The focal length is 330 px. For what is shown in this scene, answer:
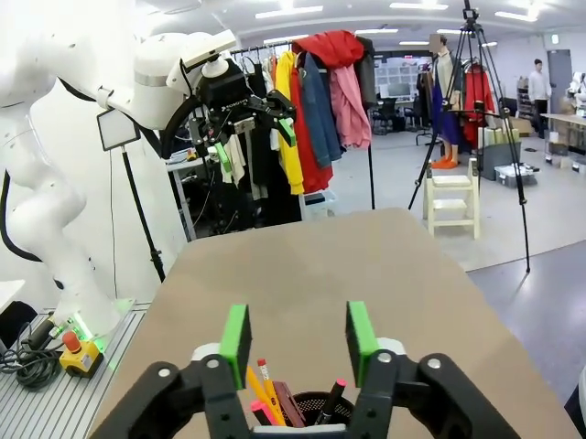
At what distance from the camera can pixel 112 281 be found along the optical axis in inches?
59.63

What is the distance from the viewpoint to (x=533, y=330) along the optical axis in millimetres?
1406

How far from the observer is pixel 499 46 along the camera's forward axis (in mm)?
4816

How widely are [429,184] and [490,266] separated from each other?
79.1cm

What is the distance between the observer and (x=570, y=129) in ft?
11.751

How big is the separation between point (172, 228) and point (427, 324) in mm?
1802

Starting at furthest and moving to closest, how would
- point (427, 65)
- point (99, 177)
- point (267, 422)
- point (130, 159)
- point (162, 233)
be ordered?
point (427, 65)
point (162, 233)
point (130, 159)
point (99, 177)
point (267, 422)

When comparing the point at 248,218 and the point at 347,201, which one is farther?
the point at 347,201

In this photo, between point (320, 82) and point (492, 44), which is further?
point (492, 44)

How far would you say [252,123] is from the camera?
1.487 feet

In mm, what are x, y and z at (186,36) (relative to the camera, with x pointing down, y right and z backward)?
(-323, -180, -476)

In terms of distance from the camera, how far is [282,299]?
578mm

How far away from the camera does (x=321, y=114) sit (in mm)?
1678

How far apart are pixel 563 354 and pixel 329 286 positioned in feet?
5.039

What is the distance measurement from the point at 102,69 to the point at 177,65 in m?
0.228

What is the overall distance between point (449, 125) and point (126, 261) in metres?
3.890

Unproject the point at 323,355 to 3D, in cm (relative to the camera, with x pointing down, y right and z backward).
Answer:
(17.7, 4.2, -44.0)

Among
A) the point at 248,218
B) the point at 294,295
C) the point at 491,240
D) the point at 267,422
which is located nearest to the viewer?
the point at 267,422

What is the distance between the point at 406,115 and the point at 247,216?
12.397ft

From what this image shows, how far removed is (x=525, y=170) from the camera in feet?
10.041

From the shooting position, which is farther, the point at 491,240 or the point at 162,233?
the point at 491,240

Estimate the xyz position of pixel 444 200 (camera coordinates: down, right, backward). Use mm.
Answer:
(-223, 1239, -2537)

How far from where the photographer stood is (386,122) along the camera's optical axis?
5.490m
